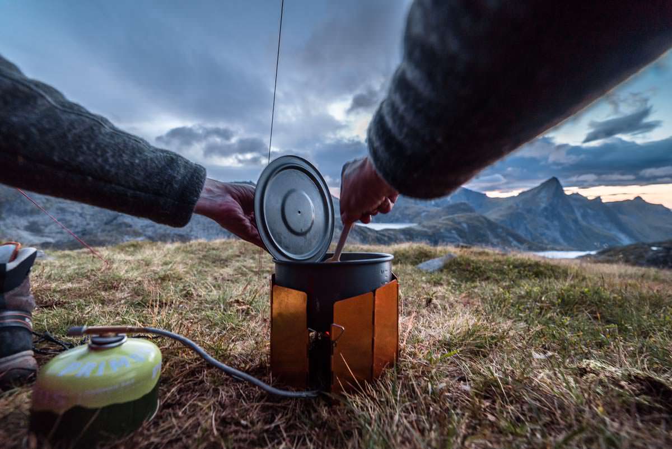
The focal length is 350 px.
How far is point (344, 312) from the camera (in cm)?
43.1
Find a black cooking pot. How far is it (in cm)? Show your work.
Position in the image: (329, 293)
Edges: (309, 382), (350, 253)
Size in the image = sqrt((350 - 309)**2 + (382 - 253)**2) = 135 px
Real size ~ 17.1 cm
Distance = focal length * real size / size in the image = 350 * 17.1 / 135 = 44.3 cm
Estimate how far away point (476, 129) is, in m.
0.27
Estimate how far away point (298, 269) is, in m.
0.44
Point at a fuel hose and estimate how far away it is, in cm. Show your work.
Position in the image: (196, 350)
Edges: (71, 328), (319, 394)
Size in the image = sqrt((319 - 71)**2 + (394 - 328)**2) = 257 px
Real size ~ 30.8 cm
Distance = focal length * real size / size in the image = 350 * 30.8 / 257 = 41.9 cm
